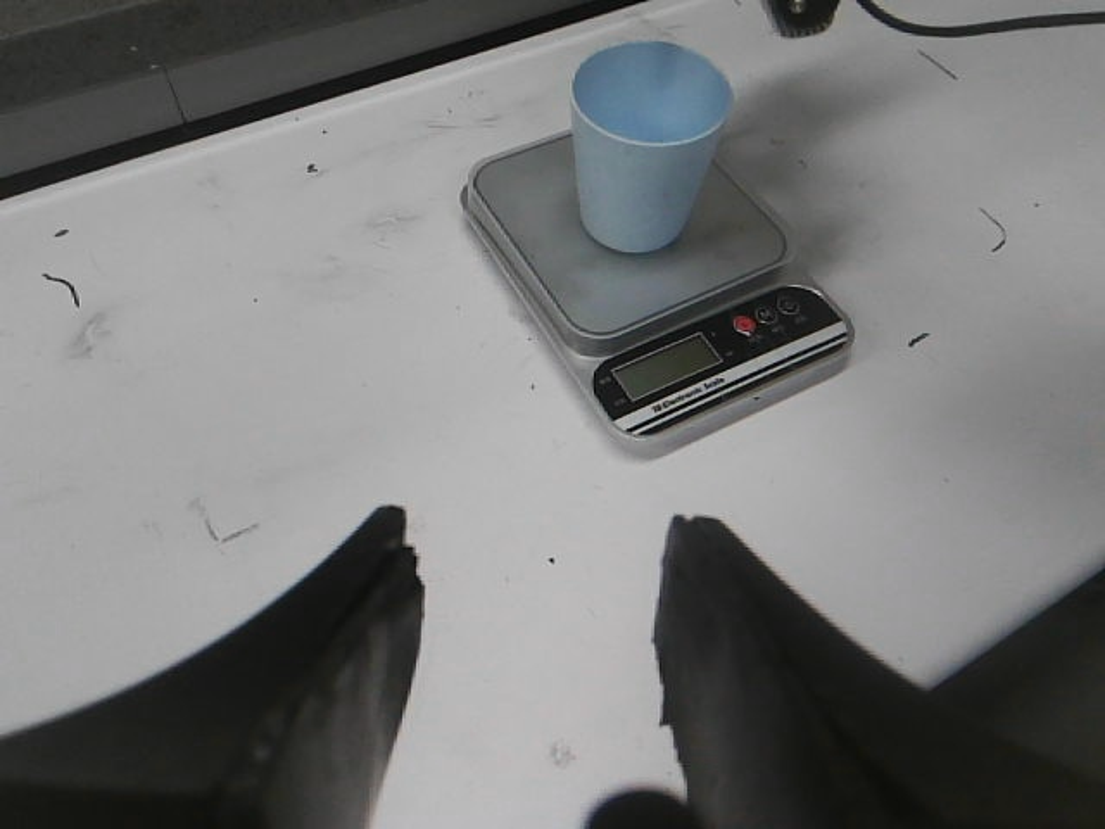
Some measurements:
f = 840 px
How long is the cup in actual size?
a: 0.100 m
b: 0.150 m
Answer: a
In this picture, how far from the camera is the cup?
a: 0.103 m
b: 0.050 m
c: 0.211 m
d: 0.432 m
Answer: d
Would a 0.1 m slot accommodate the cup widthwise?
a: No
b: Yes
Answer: b
